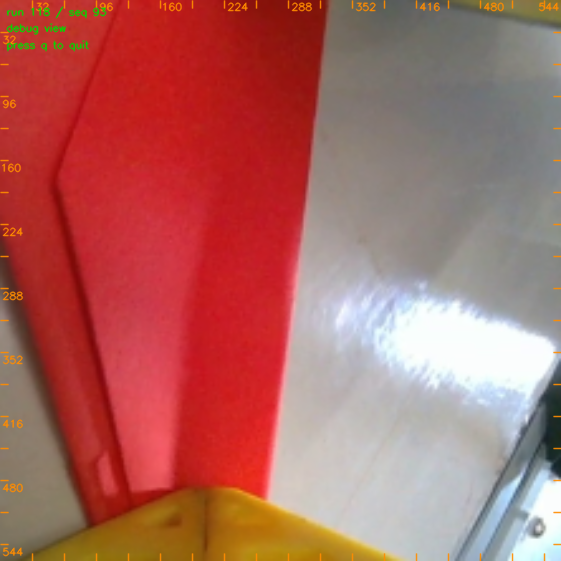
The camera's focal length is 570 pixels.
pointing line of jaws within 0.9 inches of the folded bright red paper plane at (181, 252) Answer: No
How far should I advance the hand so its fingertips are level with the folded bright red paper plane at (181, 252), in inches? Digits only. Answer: 0.2
